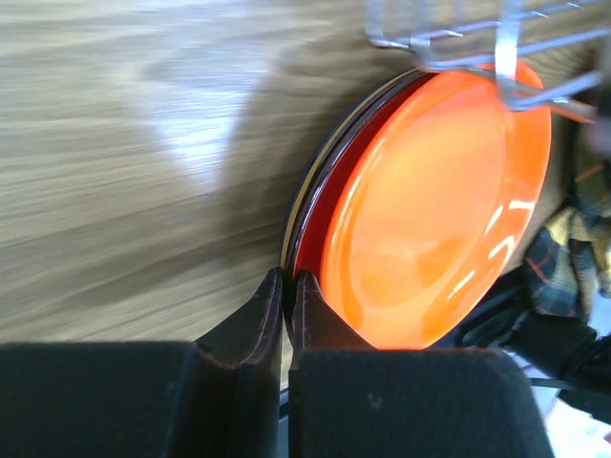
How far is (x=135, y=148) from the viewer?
12.5cm

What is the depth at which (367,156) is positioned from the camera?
12.2 centimetres

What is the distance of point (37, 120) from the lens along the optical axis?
10.7cm

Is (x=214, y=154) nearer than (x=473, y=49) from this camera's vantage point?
Yes

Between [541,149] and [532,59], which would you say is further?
[532,59]

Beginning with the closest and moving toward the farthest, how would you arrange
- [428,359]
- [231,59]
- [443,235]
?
[428,359]
[231,59]
[443,235]

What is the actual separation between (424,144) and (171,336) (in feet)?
0.465

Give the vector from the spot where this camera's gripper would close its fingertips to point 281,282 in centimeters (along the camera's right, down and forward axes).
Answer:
(-0.3, -0.2, -2.0)

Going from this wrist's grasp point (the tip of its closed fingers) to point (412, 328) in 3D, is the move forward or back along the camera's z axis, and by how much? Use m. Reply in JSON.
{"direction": "forward", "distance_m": 0.059}

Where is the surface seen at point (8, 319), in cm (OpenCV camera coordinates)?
(-10.3, 2.9, 12.7)

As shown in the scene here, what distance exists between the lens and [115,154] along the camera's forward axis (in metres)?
0.122

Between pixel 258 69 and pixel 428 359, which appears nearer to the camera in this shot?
pixel 428 359

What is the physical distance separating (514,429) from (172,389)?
2.8cm

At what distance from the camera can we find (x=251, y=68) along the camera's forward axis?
0.439 feet

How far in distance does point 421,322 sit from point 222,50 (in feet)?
0.556

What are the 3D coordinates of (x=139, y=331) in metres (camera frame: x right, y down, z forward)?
(-0.071, 0.041, 0.157)

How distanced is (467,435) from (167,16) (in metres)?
0.130

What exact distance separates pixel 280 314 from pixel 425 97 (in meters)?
0.088

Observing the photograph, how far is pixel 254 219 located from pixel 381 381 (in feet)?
0.446

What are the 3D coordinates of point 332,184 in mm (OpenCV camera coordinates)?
(8, -17, 127)

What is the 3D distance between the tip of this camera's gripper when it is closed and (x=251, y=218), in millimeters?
34

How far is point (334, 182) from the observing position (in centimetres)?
12.7

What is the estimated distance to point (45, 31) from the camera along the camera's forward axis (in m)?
0.100

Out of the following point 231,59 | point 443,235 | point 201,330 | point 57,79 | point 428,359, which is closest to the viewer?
point 428,359

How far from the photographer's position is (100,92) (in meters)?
0.112

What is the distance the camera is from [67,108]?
11.0cm

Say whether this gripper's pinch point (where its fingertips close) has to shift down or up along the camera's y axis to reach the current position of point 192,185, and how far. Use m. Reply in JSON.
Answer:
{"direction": "up", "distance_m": 0.037}
